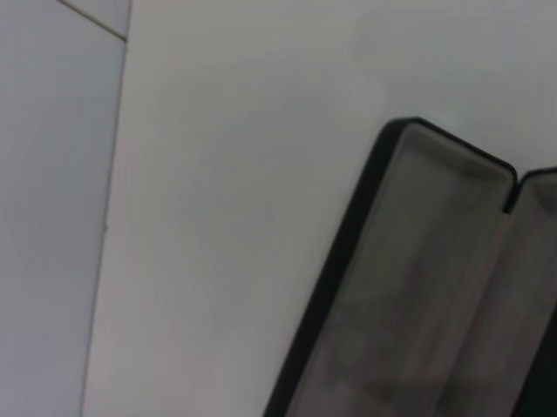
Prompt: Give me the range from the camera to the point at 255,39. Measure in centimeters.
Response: 33.7cm.

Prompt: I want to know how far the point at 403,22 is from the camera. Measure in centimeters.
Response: 28.5cm.

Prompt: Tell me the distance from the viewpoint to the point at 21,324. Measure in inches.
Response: 12.2in.

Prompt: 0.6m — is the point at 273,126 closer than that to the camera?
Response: Yep.

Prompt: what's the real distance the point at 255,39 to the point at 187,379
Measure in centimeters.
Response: 21.1cm.

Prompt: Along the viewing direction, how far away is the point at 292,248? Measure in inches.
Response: 11.4in.

